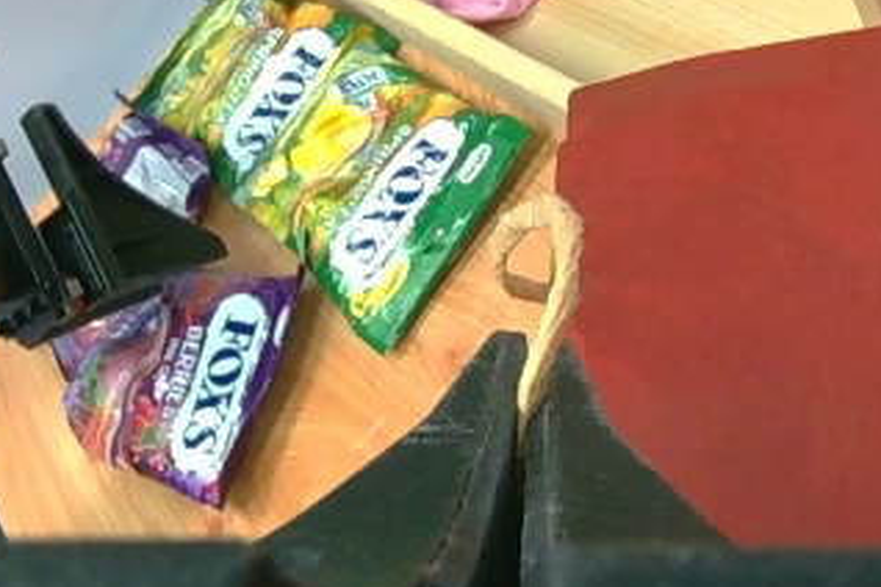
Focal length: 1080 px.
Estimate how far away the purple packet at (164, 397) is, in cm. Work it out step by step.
Physical size ≈ 11.4 cm
Endpoints: (136, 470), (213, 274)
Size in pixels = √((213 − 136)² + (470 − 274)²) = 211 px
Distance = focal length × physical size ÷ size in pixels = 1080 × 11.4 ÷ 211 = 58.4 cm
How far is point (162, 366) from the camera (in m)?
0.599
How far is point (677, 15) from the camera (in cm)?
56.1
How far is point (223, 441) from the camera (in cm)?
56.4
